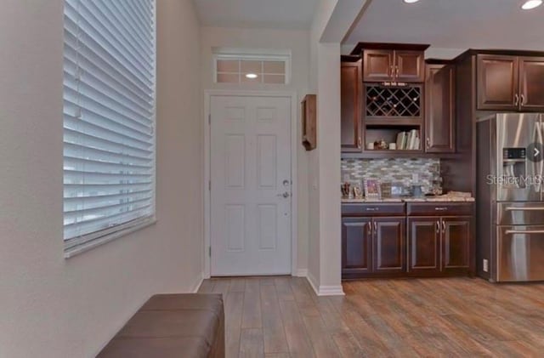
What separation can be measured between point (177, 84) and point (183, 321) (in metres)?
1.89

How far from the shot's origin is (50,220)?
1062 mm

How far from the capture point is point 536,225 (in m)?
3.78

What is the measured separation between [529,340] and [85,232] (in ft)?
9.48

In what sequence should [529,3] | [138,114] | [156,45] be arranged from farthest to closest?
[529,3] > [156,45] > [138,114]

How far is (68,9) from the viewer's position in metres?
1.18

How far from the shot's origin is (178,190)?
9.37 feet

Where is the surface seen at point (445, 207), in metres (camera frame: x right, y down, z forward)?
(1.97, 0.33, 4.00)

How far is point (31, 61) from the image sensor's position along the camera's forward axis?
973mm

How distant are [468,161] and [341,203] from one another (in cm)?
162

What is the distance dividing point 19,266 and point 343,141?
3557mm

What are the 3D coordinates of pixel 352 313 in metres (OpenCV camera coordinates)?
(0.68, 1.13, 2.97)

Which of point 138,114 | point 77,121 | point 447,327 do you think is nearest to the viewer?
point 77,121

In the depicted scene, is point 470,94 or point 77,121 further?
point 470,94

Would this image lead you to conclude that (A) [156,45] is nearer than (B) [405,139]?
Yes

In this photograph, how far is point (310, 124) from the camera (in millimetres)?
3613

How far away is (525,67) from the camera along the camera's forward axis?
402cm

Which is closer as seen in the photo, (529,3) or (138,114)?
(138,114)

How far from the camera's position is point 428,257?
3.99m

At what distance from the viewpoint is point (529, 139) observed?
376 centimetres

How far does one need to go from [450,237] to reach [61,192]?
4005 millimetres

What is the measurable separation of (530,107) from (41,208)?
4.80 metres

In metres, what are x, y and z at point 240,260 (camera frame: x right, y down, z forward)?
(-0.36, 0.95, 4.14)
